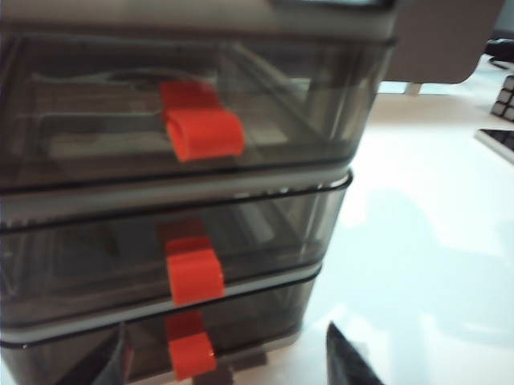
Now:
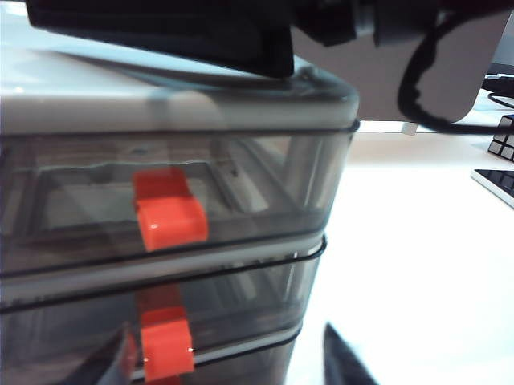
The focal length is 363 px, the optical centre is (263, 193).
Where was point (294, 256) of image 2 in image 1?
[318, 187]
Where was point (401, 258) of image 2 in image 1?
[408, 212]
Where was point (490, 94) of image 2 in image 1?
[491, 58]
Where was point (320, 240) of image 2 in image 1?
[346, 173]
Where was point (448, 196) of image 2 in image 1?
[453, 154]
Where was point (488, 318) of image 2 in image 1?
[496, 268]
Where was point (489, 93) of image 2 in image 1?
[490, 57]
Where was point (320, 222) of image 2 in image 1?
[349, 152]
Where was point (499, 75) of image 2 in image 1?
[500, 40]
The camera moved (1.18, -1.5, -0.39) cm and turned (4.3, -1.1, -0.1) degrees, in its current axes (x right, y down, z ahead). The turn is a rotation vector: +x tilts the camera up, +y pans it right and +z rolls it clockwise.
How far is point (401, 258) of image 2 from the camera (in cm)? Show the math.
Match in image 1: (408, 212)
Lens distortion: small
Corrected for the turn = (408, 212) rotated by (-4.3, 1.1, 0.1) degrees = (417, 240)
Shift in y = 240 - 258 = -18 px
Pixels from centre = 240 - 193 = 47 px
Depth = (focal length * move down - pixels from centre * move ahead) / shift = (363 * (-1.5) - 47 * (-0.39)) / (-18) = (-544.5 - (-18.33)) / (-18) = -526.17 / (-18) = 29.2 cm
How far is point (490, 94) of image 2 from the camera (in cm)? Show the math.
Match in image 1: (491, 58)
Lens distortion: small
Corrected for the turn = (491, 58) rotated by (-4.3, 1.1, 0.1) degrees = (495, 87)
Shift in y = 87 - 94 = -7 px, too small to triangulate
Estimated depth ≈ 95.9 cm
